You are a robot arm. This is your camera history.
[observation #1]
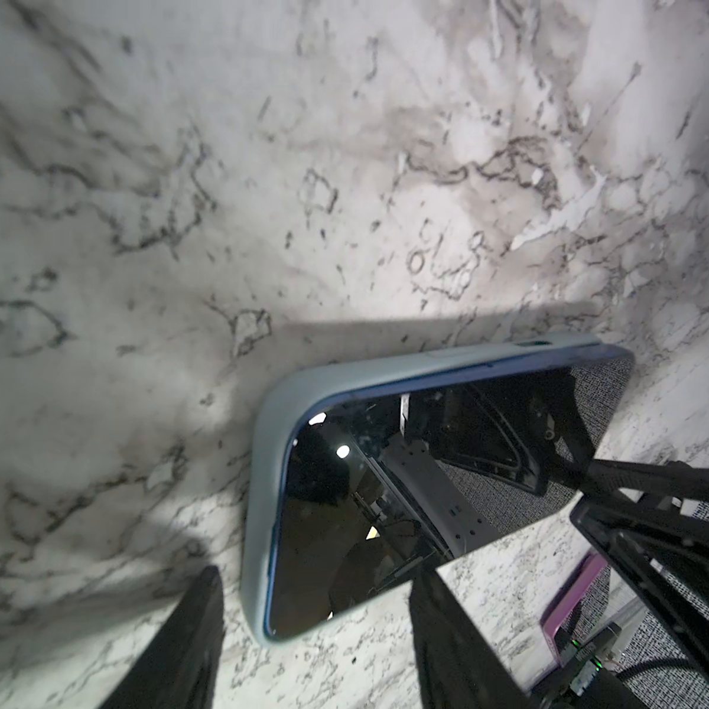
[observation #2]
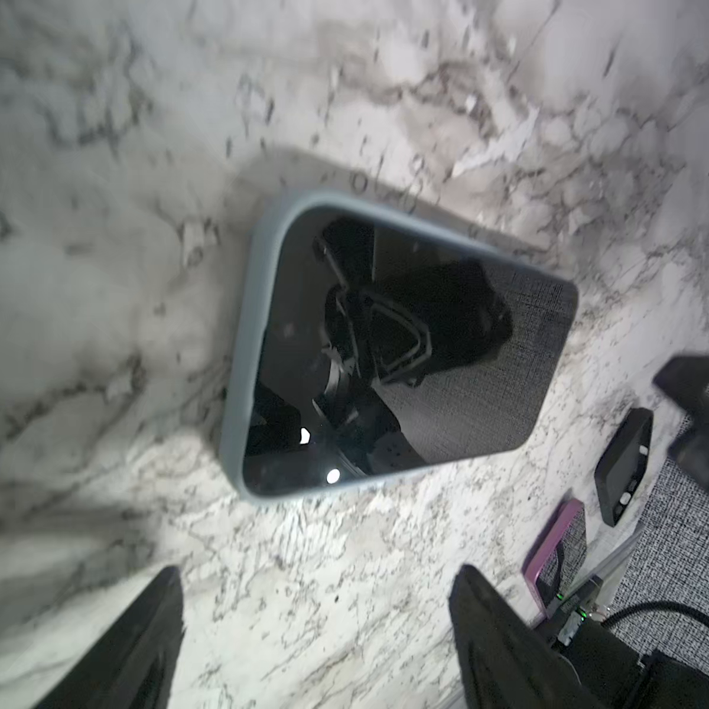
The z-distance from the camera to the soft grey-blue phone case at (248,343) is 90 millimeters.
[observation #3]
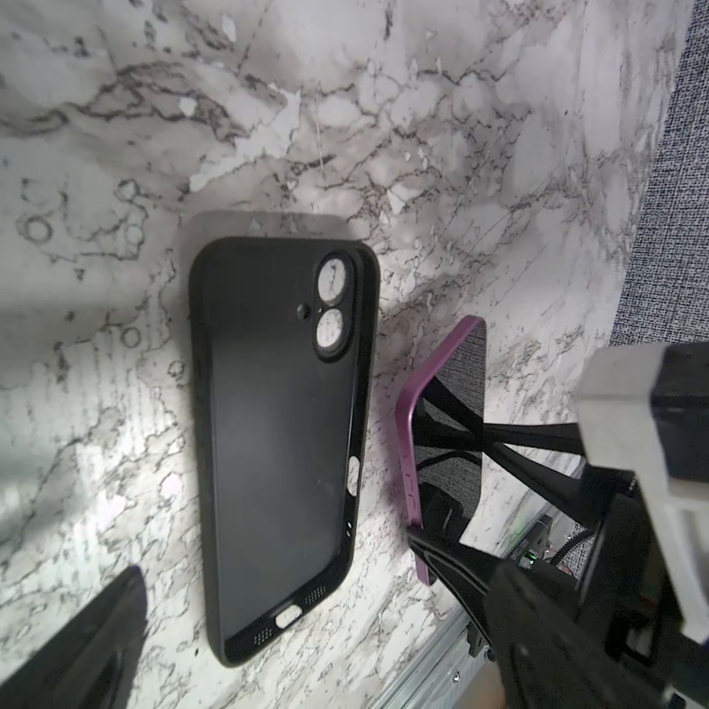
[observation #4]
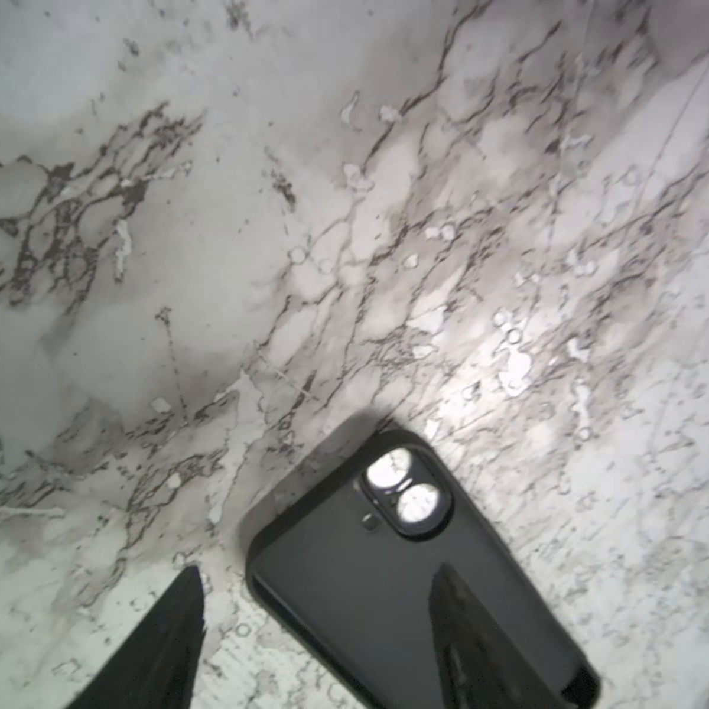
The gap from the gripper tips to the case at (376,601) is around 66 millimeters.
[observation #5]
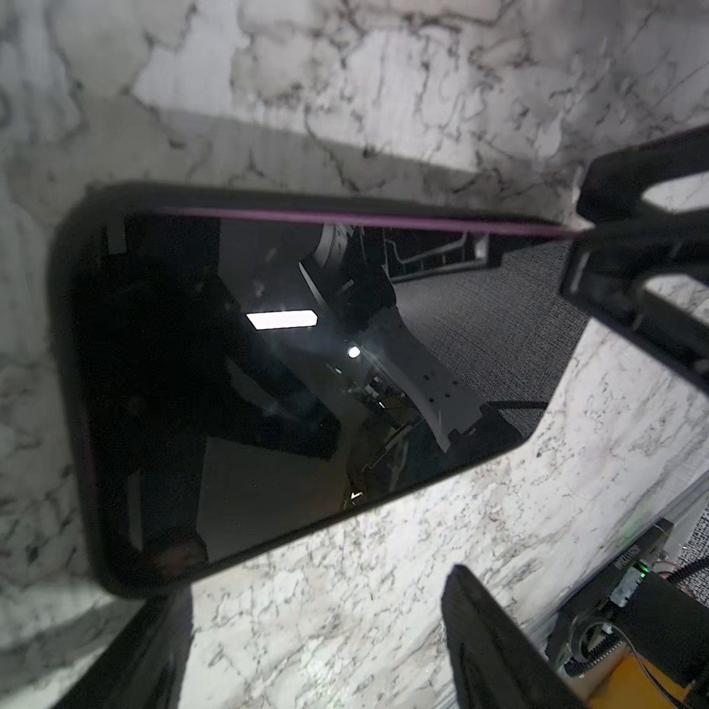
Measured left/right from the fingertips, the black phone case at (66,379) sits 41 millimeters to the left.
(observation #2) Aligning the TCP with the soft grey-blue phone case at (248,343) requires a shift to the left.
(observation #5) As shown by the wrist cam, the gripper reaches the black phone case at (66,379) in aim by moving up.
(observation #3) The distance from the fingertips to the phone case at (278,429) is 65 millimeters.
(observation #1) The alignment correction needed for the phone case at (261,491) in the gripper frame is 10 millimeters to the left and 25 millimeters up.
